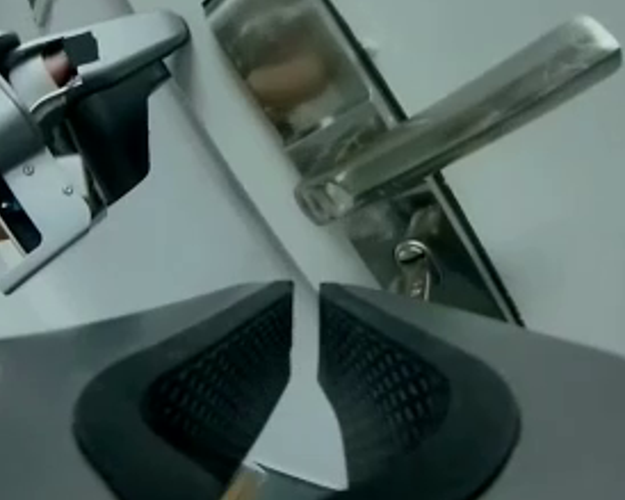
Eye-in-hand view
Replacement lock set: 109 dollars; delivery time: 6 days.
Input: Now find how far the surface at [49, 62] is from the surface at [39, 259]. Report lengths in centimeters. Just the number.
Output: 10.3
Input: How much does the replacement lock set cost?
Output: The replacement lock set costs 109 dollars.
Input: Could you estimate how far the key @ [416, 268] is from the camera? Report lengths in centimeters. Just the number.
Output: 21.3
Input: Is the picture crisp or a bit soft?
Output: It's a bit soft and blurry, with fine details smoothed out.
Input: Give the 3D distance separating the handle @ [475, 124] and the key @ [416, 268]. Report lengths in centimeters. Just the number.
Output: 12.5
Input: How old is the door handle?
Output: Can't tell from the photo.
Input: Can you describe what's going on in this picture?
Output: A close-up view past two dark, textured gripper fingers shows a shiny metal lever handle on a reflective plate, fixed to a pale surface that looks like a door. Below the lever there is a lock with what looks like a key in it. At the upper left is part of a silver and black mechanical device.
